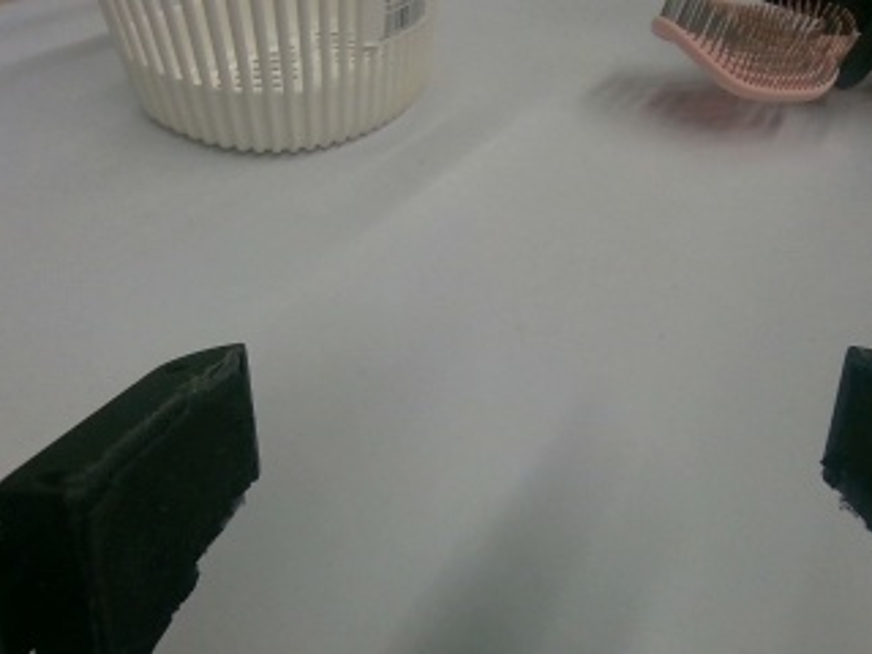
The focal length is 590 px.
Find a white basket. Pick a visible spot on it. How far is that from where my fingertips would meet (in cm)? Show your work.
Where the fingertips would meet: pixel (538, 366), depth ≈ 11.4 cm
White basket: pixel (268, 74), depth ≈ 22.8 cm
Ahead = object depth − fingertip depth = 22.8 − 11.4 = 11.4 cm
Right of the fingertips ≈ -9.5 cm
Down from the fingertips ≈ -10.5 cm
Total distance = √(ahead² + right² + down²) = √(11.4² + (-9.5)² + (-10.5)²) = 18.2 cm
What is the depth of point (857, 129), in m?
0.366
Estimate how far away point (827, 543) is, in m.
0.180
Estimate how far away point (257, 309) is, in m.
0.205
